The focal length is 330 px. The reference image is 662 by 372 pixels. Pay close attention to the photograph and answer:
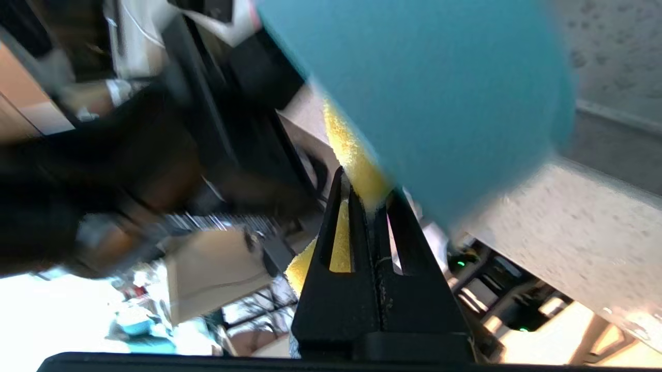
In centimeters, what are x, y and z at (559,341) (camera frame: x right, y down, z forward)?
(64.0, 43.2, 92.1)

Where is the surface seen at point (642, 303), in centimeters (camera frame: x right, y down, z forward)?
(23.3, 8.7, 24.6)

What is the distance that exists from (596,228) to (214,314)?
2.134 metres

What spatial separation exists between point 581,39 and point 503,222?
0.300 m

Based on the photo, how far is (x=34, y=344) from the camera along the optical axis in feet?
10.032

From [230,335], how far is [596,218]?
7.337 feet

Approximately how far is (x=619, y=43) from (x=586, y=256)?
0.303 metres

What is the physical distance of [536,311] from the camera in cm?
100.4

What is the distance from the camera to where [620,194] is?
24.2cm

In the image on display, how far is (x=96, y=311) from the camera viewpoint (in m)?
3.459

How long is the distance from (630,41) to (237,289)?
187.5 centimetres

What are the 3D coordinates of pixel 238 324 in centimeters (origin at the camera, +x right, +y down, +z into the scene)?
(-63.7, 94.5, 228.2)

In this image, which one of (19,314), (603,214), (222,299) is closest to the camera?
(603,214)

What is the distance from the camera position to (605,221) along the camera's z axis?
0.252 meters

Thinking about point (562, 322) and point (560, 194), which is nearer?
point (560, 194)

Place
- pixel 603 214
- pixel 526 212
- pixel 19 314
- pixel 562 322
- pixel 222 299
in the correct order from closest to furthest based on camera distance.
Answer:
pixel 603 214 → pixel 526 212 → pixel 562 322 → pixel 222 299 → pixel 19 314

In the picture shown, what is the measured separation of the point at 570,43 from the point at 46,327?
171.64 inches

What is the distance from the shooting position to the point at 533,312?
3.315 ft

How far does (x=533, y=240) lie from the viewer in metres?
0.294

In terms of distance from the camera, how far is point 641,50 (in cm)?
38.6

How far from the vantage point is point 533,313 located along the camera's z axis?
100.9 cm

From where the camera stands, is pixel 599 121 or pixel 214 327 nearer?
pixel 599 121

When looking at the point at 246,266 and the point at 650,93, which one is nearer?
the point at 650,93
